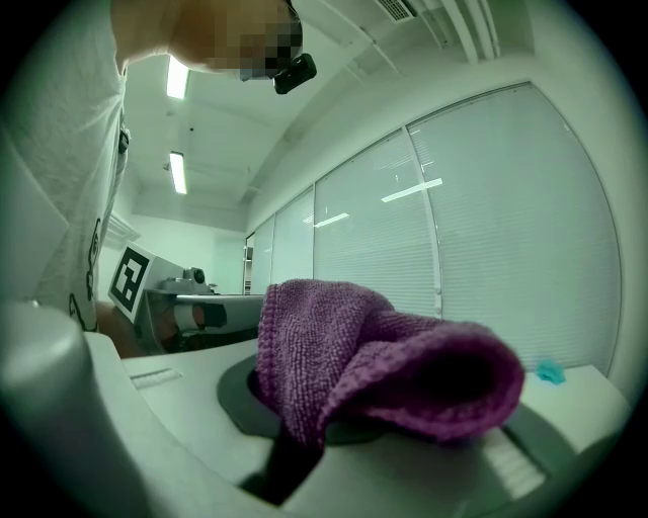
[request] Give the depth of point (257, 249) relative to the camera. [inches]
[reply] 122.7
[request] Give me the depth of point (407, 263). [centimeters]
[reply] 88.9
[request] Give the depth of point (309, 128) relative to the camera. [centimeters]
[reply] 203.0
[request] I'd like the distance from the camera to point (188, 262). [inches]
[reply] 119.2
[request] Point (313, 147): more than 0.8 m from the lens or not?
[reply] Yes.
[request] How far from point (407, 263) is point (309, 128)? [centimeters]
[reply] 245.0
